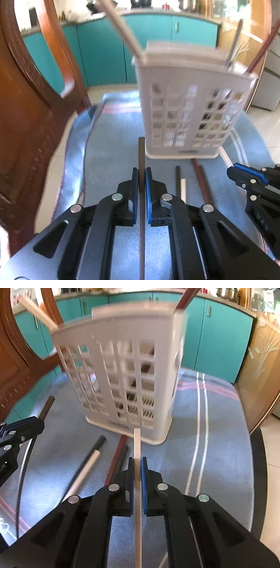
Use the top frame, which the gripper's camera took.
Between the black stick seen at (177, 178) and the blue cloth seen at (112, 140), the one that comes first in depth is the black stick.
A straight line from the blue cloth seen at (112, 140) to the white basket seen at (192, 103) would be 16 cm long.
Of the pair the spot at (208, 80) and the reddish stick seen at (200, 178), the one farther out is the reddish stick seen at (200, 178).
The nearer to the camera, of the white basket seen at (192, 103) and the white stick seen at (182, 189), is the white basket.
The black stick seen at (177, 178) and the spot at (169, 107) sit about 11 cm from each other.
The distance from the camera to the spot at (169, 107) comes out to 15 cm.
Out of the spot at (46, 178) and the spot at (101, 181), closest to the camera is the spot at (46, 178).
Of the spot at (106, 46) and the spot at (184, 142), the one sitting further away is the spot at (106, 46).
